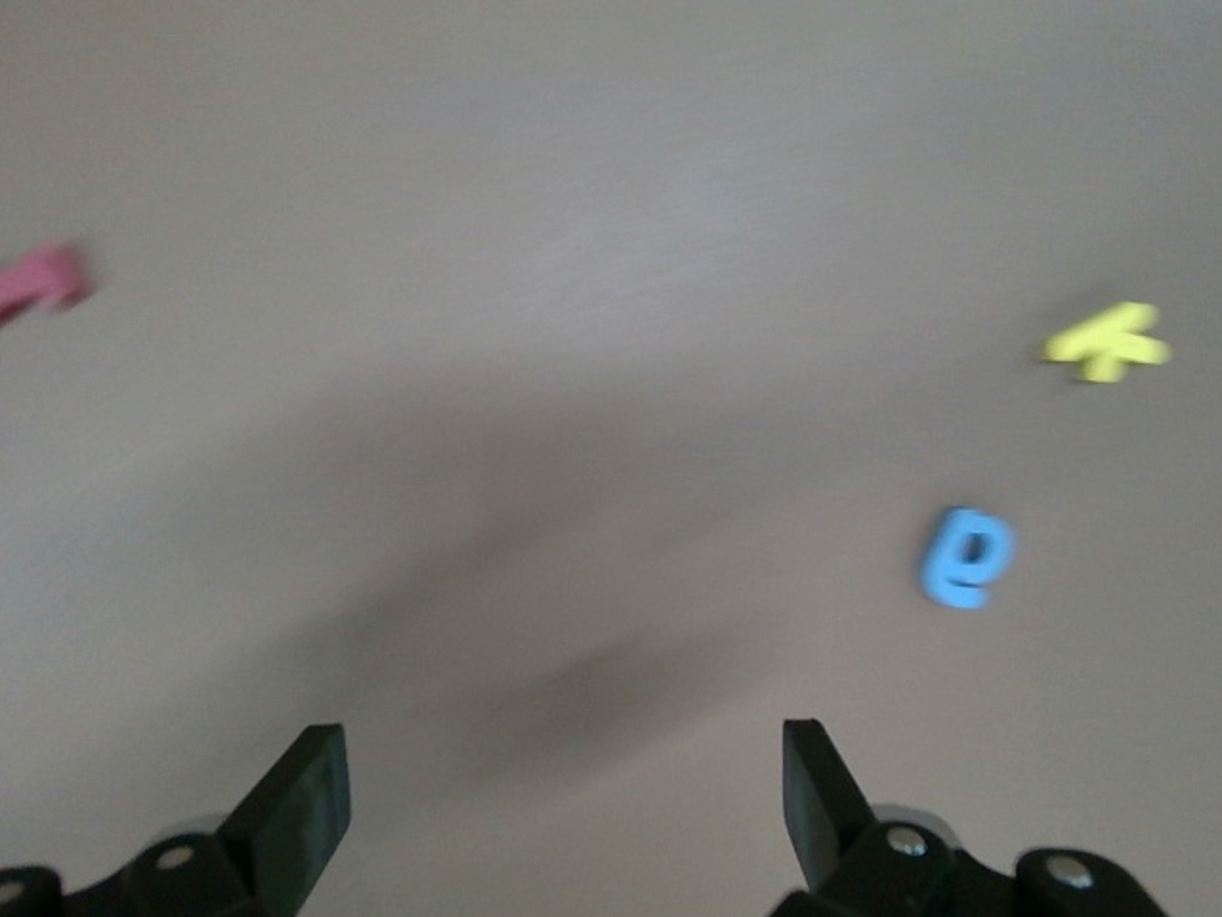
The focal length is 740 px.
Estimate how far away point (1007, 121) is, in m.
0.23
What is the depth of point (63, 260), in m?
0.22
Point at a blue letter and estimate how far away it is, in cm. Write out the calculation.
Position in the image: (969, 554)
Edges: (942, 604), (987, 514)
Size in pixels = √((987 - 942)² + (604 - 514)²) = 101 px
True size ≈ 3.5 cm
Depth = focal length × true size / size in pixels = 740 × 3.5 / 101 = 25.6 cm
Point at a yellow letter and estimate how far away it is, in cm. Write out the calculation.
Position in the image: (1108, 342)
Edges: (1092, 316), (1118, 380)
Size in pixels = √((1118 - 1092)² + (380 - 316)²) = 69 px
True size ≈ 2.5 cm
Depth = focal length × true size / size in pixels = 740 × 2.5 / 69 = 26.8 cm
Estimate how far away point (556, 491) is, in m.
0.24
